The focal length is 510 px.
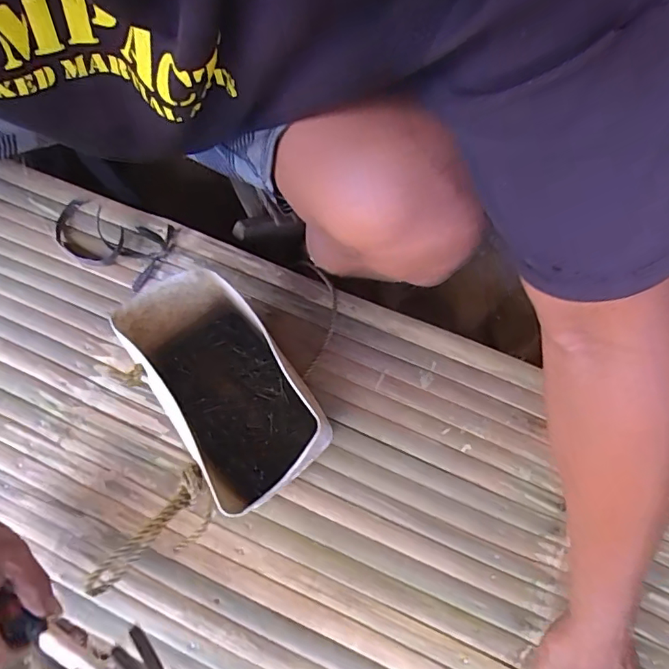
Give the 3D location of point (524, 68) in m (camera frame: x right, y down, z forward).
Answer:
(0.069, -0.096, 0.184)

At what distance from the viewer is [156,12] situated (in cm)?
24.1

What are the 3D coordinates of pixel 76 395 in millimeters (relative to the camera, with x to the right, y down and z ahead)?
(-268, 64, 529)

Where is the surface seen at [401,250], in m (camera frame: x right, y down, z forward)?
(0.038, -0.049, 0.293)

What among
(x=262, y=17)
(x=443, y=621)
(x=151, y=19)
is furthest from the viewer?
(x=443, y=621)

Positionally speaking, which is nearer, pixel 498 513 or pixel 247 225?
pixel 498 513

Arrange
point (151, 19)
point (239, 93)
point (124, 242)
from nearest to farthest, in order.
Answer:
1. point (151, 19)
2. point (239, 93)
3. point (124, 242)

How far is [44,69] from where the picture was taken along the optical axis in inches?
11.16

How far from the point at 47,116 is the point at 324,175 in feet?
0.57

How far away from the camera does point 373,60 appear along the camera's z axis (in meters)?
0.22

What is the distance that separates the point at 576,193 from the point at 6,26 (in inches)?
10.97

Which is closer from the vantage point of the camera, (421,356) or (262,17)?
(262,17)

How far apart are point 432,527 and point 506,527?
0.07 meters

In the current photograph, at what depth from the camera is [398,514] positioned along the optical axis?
0.49 meters

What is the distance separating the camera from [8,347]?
0.55 meters

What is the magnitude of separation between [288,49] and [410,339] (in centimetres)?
34.1

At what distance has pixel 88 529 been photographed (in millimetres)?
478

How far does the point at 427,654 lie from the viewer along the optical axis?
444 millimetres

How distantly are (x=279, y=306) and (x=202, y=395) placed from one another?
127 mm

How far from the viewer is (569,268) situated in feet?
0.74

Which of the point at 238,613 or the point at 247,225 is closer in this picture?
the point at 238,613

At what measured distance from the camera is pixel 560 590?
1.500ft
